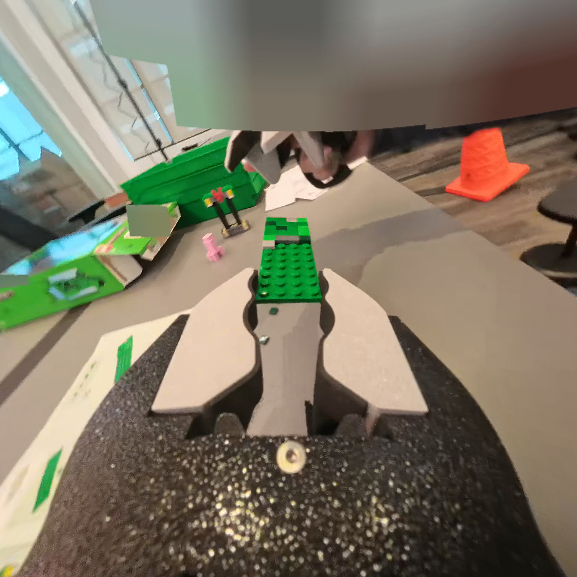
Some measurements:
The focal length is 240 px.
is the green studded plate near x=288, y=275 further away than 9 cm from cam yes
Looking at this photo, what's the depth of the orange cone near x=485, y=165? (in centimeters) Around 136.0 cm.
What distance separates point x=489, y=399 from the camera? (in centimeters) That's 14.4 cm.
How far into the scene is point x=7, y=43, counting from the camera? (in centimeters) Somewhere near 260.2 cm.
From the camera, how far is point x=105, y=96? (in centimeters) I'd say 322.5 cm.
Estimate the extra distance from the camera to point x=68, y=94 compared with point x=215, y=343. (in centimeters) Something like 303.2 cm.
